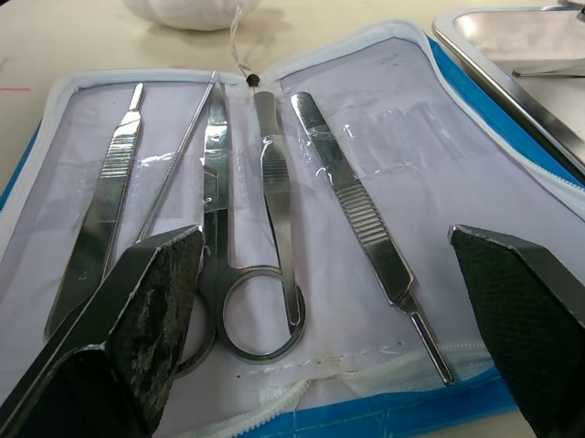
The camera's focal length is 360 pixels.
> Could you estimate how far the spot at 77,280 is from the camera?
95 millimetres.
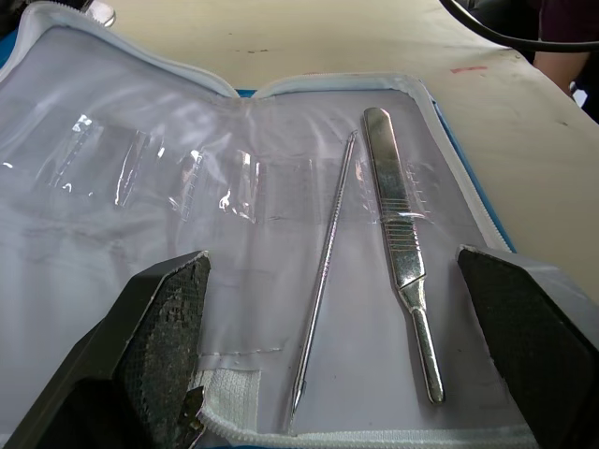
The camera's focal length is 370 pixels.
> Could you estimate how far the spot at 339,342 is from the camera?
88 millimetres.
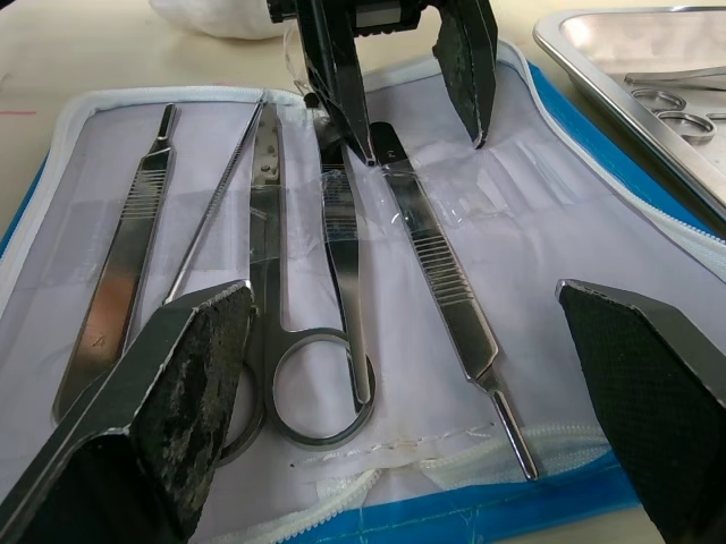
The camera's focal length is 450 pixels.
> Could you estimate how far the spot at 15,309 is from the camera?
106 millimetres.
